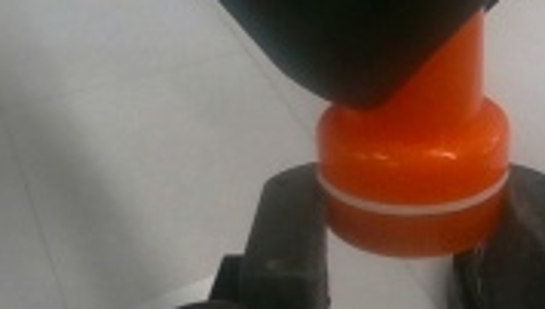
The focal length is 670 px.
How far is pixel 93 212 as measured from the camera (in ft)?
0.687

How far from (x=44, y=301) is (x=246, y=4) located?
13.7 cm

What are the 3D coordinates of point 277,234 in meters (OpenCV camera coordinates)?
(0.001, 0.010, 0.083)

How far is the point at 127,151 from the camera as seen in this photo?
0.229 metres

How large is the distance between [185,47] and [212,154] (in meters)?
0.063

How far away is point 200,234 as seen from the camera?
0.203 meters

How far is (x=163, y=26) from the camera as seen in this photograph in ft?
0.925

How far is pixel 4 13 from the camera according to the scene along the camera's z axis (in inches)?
11.20

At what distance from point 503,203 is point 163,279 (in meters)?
0.122

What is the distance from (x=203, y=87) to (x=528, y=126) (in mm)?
122

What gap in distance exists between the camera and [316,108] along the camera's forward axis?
0.246 meters

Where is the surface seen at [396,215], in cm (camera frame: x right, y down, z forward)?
(1.6, 0.8, 8.4)

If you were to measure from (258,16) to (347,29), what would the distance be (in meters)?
0.010

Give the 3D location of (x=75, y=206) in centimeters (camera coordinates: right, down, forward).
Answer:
(-5.9, 1.6, 21.1)

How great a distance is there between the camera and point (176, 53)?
0.881ft

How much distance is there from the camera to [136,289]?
189mm

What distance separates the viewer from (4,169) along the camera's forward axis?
0.729 ft
